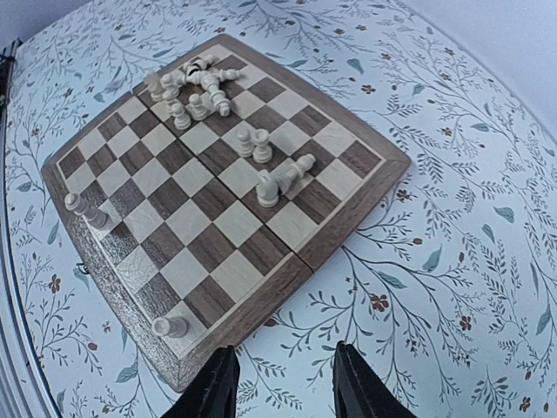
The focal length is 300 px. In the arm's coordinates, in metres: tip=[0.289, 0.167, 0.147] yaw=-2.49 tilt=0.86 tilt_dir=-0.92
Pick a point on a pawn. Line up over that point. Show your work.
Pawn: pixel (264, 151)
Going straight down, the gripper lands at: (284, 343)
Gap right in the image: about -0.013 m
Gap up in the image: about 0.153 m
Image right, in the arm's axes = (cos(yaw), sin(yaw)) = (cos(-2.49), sin(-2.49)) = (-0.795, -0.606)
Image up, in the arm's axes = (-sin(yaw), cos(yaw)) = (0.606, -0.795)
Move = gap right * image right + gap up * image up = -0.013 * (-0.795, -0.606) + 0.153 * (0.606, -0.795) = (0.103, -0.114) m
Target = tip + move = (0.289, 0.167) + (0.103, -0.114) = (0.392, 0.053) m
Distance to move = sqrt(0.103^2 + (-0.114)^2) = 0.154 m
Lined up already (within 0.02 m)? 0.154 >= 0.02, so no
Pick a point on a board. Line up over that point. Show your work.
Board: pixel (190, 248)
Going straight down, the gripper lands at: (284, 343)
Gap right in the image: about -0.073 m
Gap up in the image: about 0.074 m
Image right, in the arm's axes = (cos(yaw), sin(yaw)) = (cos(-2.49), sin(-2.49)) = (-0.795, -0.606)
Image up, in the arm's axes = (-sin(yaw), cos(yaw)) = (0.606, -0.795)
Move = gap right * image right + gap up * image up = -0.073 * (-0.795, -0.606) + 0.074 * (0.606, -0.795) = (0.103, -0.015) m
Target = tip + move = (0.289, 0.167) + (0.103, -0.015) = (0.392, 0.152) m
Distance to move = sqrt(0.103^2 + (-0.015)^2) = 0.104 m
Lined up already (within 0.02 m)? 0.104 >= 0.02, so no
